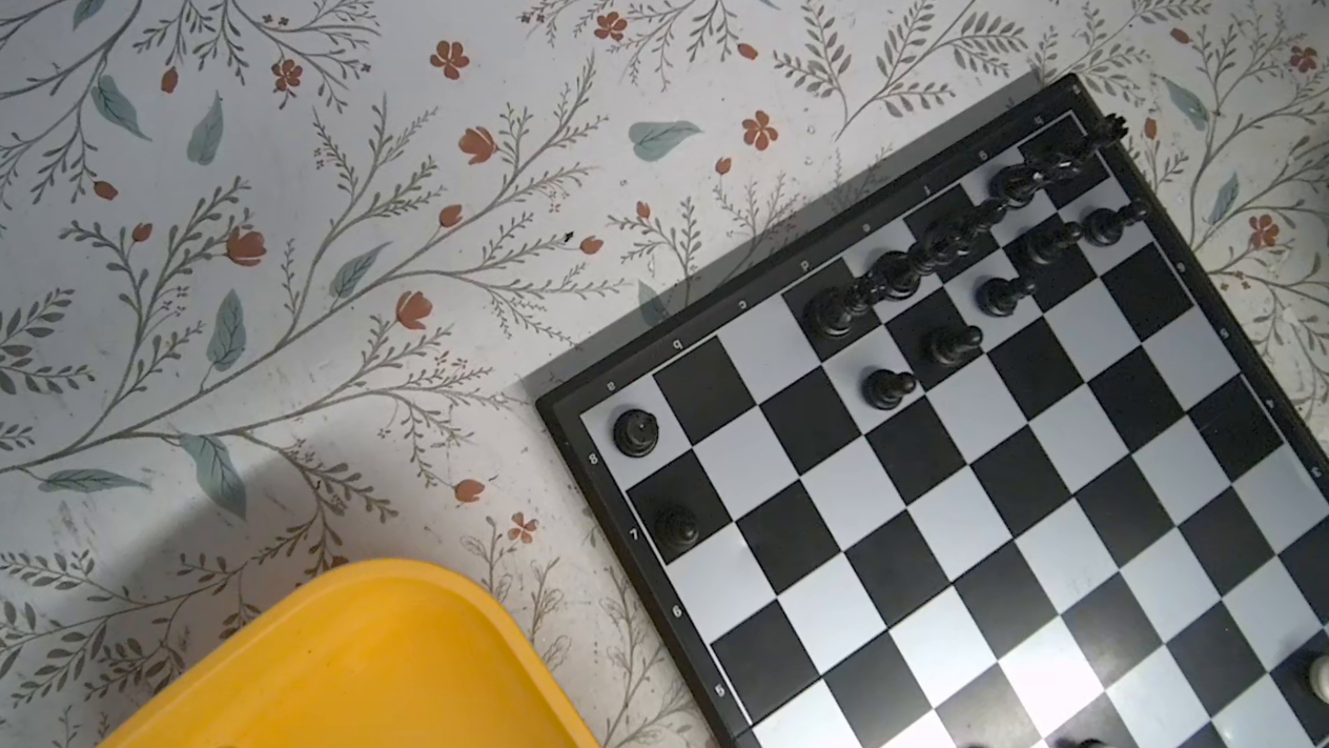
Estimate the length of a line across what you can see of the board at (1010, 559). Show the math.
Real size: about 27.9 cm
Endpoints: (720, 737), (1281, 393)
Apparent size = sqrt((1281 - 720)^2 + (737 - 393)^2) = 658 px
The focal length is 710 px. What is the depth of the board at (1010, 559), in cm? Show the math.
Depth = focal length * real size / apparent size = 710 * 27.9 / 658 = 30.1 cm
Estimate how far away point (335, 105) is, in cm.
31.0
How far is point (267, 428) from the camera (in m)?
0.288
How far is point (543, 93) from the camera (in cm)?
31.7
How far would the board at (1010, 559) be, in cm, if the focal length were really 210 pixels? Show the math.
Depth = focal length * real size / apparent size = 210 * 27.9 / 658 = 8.9 cm
